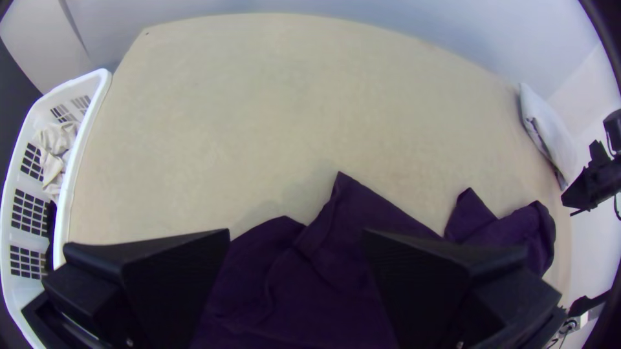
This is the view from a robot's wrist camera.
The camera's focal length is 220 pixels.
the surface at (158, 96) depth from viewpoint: 9.7 inches
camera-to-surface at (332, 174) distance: 9.0 inches
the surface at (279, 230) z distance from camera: 7.8 inches
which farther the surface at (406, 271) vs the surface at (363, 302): The surface at (363, 302)
